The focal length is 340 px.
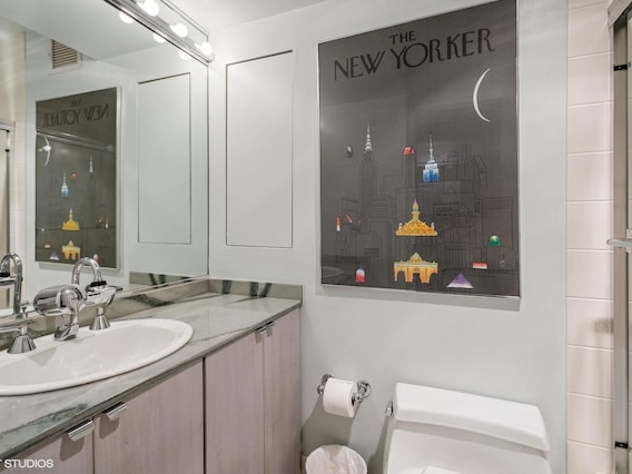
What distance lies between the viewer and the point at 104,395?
2.41ft

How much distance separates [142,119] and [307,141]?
2.61 ft

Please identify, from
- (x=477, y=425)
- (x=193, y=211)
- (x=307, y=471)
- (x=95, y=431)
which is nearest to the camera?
(x=95, y=431)

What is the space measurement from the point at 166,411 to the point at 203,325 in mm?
395

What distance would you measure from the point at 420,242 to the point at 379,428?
0.82 metres

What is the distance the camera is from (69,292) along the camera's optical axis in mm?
1003

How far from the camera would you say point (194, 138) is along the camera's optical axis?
181 centimetres

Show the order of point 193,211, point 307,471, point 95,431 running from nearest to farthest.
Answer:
point 95,431 < point 307,471 < point 193,211

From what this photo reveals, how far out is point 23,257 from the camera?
1.17 meters

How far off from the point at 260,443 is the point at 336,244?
84cm

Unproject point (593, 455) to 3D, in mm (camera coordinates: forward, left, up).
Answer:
(1188, -974, -767)

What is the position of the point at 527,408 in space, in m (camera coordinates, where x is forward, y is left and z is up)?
(1.18, -0.74, -0.60)

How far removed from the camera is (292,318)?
1517mm

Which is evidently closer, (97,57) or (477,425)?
(477,425)

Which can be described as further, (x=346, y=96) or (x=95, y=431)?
(x=346, y=96)

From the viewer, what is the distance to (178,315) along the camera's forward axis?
1.39m

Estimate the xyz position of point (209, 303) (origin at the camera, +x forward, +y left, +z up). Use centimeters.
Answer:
(159, 50, -31)

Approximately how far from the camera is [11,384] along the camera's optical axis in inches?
35.1

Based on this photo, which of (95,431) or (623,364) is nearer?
(95,431)

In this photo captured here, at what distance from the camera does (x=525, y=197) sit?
125 centimetres

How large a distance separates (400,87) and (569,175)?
0.71 m

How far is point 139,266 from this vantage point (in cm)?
160

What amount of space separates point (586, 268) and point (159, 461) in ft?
4.79
